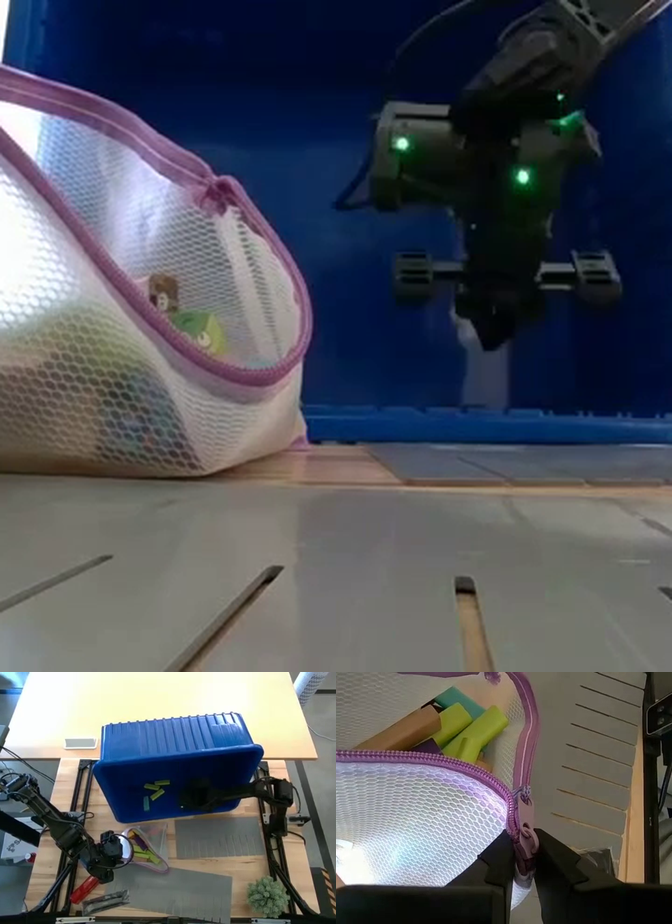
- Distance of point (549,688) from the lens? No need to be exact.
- Point (549,688) sits about 33 centimeters away.
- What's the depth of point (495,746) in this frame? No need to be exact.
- It's roughly 26 centimeters from the lens.
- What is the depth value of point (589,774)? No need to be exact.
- The depth is 31 centimeters.
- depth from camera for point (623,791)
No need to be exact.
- I'd estimate 31 centimeters.
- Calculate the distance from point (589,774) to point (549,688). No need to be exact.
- About 13 centimeters apart.
